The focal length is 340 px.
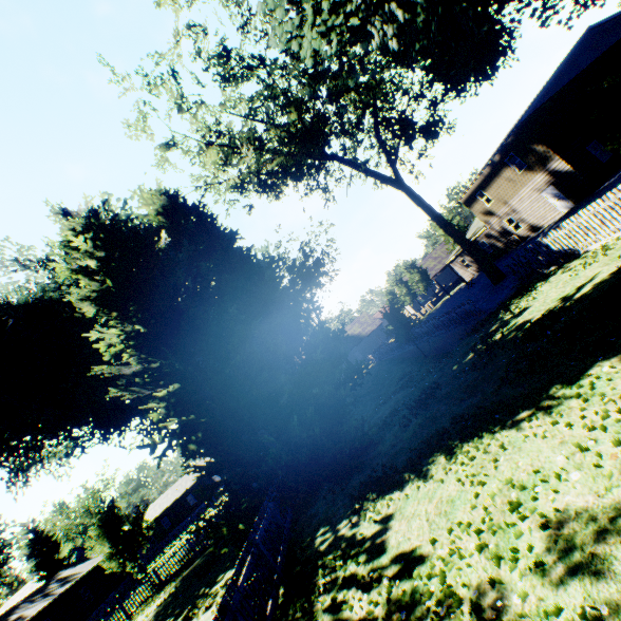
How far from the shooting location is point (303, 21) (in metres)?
14.1

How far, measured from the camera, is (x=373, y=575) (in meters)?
5.62

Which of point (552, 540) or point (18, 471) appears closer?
point (552, 540)

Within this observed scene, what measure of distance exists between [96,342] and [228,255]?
1127 cm

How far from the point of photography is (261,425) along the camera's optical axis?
1284cm

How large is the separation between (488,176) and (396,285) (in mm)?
28633

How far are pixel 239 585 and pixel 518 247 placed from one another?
1268 inches

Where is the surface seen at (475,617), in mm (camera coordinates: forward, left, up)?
(3587, -1744, -3235)

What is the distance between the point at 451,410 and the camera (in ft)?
29.8

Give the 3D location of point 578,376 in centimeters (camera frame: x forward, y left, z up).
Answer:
(580, -467, -115)

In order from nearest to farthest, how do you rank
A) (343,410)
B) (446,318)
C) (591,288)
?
(591,288) < (343,410) < (446,318)

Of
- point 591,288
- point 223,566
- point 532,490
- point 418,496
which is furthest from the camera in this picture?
point 223,566

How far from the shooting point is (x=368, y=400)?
26.6m

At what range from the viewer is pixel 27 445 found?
34.3 meters

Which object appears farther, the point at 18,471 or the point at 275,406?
the point at 18,471

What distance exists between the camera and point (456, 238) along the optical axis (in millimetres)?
21759

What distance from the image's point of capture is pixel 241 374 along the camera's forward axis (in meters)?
13.9

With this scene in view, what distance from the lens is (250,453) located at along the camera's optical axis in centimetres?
1255

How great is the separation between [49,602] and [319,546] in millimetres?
37324

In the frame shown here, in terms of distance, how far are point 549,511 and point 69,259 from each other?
16.5 metres

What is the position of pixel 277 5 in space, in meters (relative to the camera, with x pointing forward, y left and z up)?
(13.89, 1.39, 12.71)

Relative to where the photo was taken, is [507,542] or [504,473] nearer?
[507,542]

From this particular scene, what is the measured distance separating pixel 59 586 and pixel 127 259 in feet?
127
